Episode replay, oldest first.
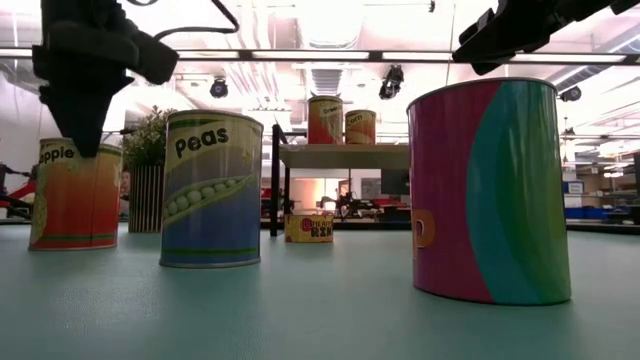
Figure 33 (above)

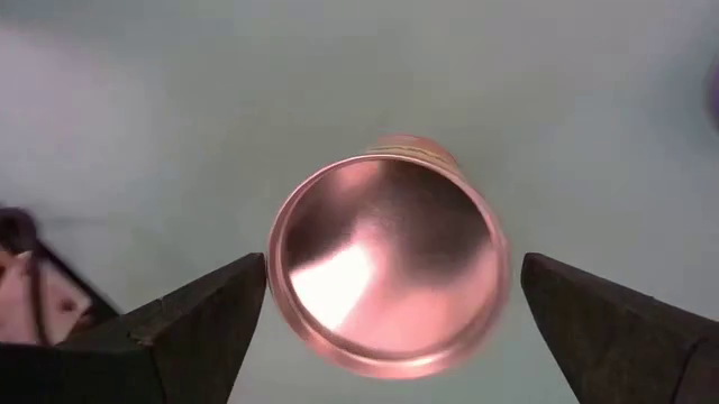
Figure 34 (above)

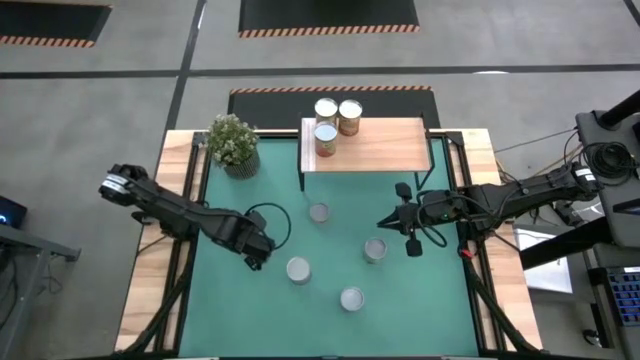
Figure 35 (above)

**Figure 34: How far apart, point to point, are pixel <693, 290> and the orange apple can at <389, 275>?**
6.9 inches

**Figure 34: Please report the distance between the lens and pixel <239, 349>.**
3.5 inches

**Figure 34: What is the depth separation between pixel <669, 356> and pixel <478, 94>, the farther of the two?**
4.3 inches

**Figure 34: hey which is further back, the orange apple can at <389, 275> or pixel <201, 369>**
the orange apple can at <389, 275>

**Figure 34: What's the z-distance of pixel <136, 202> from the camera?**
8.1 inches

